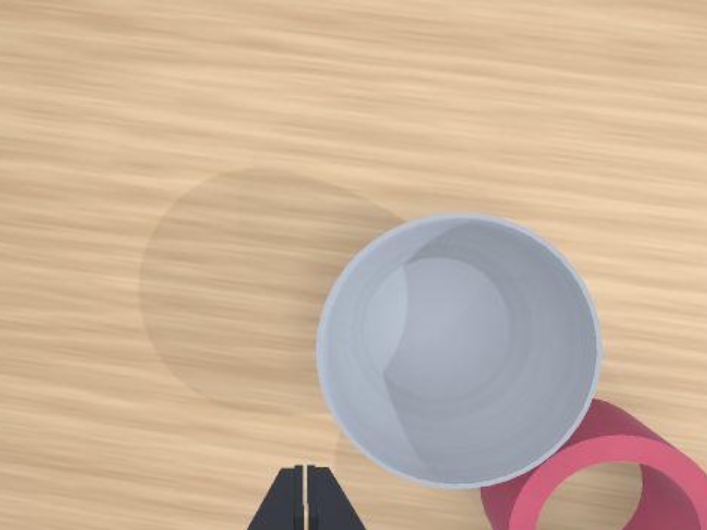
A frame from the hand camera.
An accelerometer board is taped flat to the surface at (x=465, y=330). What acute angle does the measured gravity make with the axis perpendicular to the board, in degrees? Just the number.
0
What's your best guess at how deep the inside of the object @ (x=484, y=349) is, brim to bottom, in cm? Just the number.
5
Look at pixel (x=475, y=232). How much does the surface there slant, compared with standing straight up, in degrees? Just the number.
27
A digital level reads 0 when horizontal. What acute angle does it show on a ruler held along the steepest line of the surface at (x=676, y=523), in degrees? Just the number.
90
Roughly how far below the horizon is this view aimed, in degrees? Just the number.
82
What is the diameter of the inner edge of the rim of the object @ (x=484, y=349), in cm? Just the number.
12
